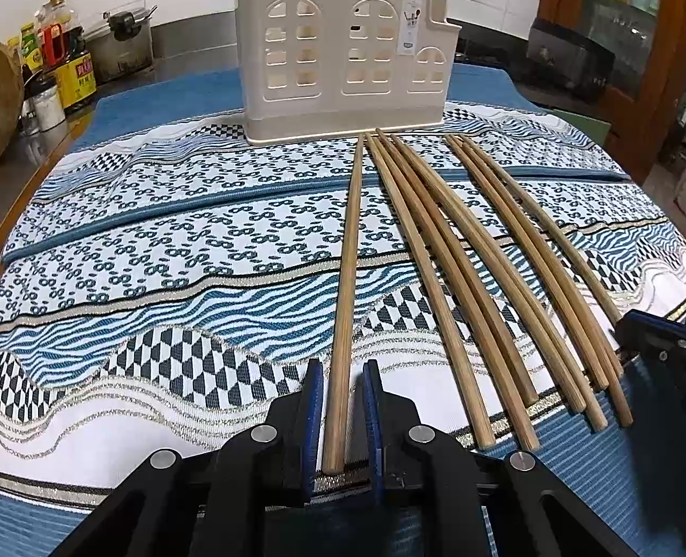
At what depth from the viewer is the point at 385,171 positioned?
8.62 inches

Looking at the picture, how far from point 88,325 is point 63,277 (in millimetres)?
52

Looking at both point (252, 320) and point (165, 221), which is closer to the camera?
point (252, 320)

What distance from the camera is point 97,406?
0.352 ft

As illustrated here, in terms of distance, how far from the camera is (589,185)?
26.2cm

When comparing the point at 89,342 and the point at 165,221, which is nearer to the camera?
the point at 89,342

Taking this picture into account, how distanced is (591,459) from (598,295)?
109 millimetres

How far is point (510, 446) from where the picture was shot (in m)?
0.11

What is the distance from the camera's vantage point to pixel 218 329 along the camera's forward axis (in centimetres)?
13.8

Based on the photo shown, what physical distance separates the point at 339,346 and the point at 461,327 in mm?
59

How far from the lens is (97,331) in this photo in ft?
0.43

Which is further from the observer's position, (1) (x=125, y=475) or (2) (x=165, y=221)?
(2) (x=165, y=221)

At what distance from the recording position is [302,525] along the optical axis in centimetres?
9.0

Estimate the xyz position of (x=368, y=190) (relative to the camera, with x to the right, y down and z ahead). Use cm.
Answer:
(1.7, -5.8, 21.3)

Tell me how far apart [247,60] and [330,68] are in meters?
0.06

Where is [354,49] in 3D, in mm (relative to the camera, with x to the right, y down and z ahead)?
(9, -175, 208)

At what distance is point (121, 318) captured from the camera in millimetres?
139
